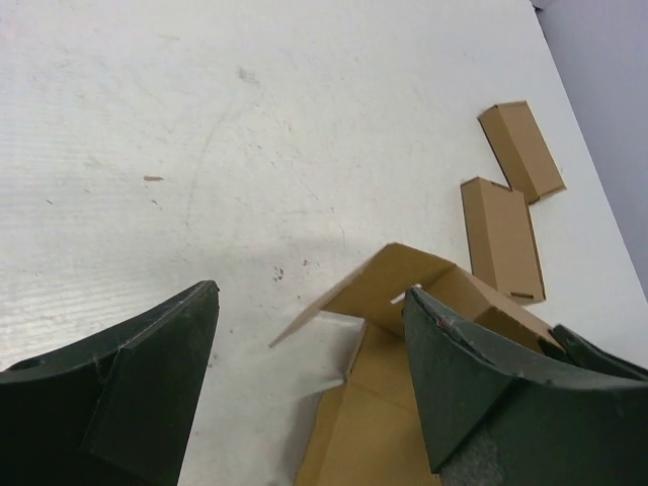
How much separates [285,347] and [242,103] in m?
0.20

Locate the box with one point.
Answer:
(402,287)

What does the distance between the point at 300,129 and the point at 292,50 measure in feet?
0.28

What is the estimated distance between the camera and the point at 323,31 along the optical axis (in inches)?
15.96

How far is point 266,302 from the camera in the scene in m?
0.29

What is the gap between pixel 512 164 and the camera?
49.5 centimetres

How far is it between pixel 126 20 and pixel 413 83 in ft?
1.00

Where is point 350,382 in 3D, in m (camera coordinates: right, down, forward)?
(0.022, 0.102, 0.302)

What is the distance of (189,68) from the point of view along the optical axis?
312 millimetres

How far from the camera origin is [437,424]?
10.2 centimetres

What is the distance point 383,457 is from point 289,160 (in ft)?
0.81

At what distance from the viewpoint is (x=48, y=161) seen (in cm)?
24.2

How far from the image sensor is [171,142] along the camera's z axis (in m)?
0.29

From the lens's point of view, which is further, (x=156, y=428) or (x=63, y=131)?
(x=63, y=131)

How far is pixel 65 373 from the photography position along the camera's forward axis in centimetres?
6.7

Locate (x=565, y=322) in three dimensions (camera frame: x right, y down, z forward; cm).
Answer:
(30.2, 9.3, 48.9)

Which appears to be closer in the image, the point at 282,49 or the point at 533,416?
the point at 533,416

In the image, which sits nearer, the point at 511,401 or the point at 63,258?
the point at 511,401
